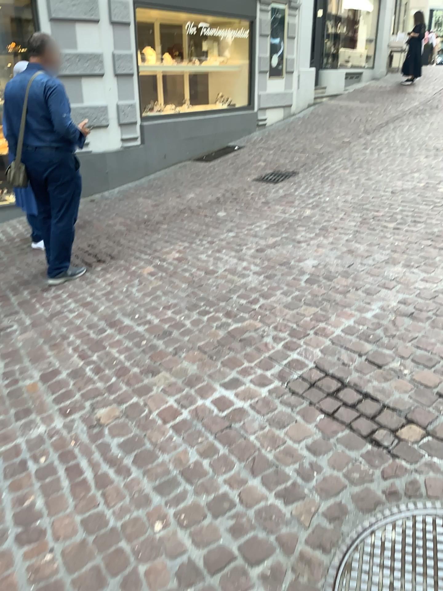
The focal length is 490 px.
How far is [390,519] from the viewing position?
5.21 feet

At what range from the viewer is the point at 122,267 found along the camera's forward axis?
3965mm

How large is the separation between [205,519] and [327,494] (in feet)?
1.41

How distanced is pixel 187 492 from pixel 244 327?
118 centimetres

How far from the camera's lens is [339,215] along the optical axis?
4496mm

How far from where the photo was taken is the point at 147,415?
2195 mm

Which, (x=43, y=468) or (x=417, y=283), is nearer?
(x=43, y=468)

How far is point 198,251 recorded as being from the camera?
4.05 metres

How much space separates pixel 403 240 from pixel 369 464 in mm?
2345

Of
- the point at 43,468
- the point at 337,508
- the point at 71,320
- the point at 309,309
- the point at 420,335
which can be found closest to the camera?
the point at 337,508

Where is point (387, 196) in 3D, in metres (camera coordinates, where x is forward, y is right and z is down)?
(4.86, 1.65, -0.92)

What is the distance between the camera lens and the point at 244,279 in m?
3.41

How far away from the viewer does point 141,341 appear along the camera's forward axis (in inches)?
111

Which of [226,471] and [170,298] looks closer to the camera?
[226,471]

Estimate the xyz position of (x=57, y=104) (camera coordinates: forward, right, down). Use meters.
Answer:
(3.30, -1.09, -1.24)

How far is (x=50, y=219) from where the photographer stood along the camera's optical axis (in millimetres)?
3623

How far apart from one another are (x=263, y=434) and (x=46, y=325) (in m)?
1.80

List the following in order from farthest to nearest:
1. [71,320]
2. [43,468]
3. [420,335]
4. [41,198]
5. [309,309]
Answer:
[41,198]
[71,320]
[309,309]
[420,335]
[43,468]

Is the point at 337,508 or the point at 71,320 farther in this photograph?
the point at 71,320

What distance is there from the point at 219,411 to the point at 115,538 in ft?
2.29

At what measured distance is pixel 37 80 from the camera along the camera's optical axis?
3.23 meters

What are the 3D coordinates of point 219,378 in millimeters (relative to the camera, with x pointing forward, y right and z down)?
(2387, -7, 435)

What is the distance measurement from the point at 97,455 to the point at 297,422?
2.74 feet
